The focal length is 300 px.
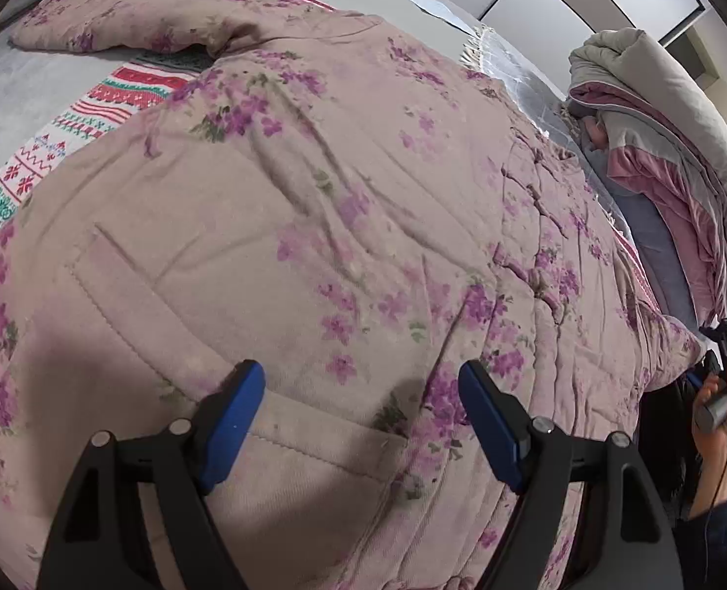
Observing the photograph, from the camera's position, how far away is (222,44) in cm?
14.1

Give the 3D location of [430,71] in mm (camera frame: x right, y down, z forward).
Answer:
(72, -235, 249)

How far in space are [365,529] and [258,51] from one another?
0.880 feet

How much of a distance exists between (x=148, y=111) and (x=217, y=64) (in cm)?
5.5

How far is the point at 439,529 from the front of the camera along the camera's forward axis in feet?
0.358

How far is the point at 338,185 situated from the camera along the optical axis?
138 millimetres

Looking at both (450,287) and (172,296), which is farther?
(450,287)

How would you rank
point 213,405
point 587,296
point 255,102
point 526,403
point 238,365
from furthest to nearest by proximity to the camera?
point 587,296 → point 526,403 → point 255,102 → point 238,365 → point 213,405

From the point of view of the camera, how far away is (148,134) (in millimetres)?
101

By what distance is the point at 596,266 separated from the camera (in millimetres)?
275

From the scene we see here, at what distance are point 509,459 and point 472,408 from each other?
0.112 feet

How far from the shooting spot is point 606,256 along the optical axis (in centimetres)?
30.2

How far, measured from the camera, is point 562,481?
0.160ft

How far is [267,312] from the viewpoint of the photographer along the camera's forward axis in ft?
0.363

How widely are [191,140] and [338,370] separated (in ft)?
0.405

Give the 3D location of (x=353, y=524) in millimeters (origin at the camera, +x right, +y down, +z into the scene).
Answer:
(-4, 93, 97)

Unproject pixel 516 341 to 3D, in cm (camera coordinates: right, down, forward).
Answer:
(9.5, 2.9, 16.9)

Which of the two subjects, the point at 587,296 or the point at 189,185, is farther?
the point at 587,296

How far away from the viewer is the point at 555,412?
17.0 cm

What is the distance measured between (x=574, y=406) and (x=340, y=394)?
0.634 feet

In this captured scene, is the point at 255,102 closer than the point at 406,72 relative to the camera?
Yes

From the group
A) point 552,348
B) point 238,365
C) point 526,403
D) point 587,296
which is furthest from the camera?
point 587,296

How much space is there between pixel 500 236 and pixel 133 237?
215 mm
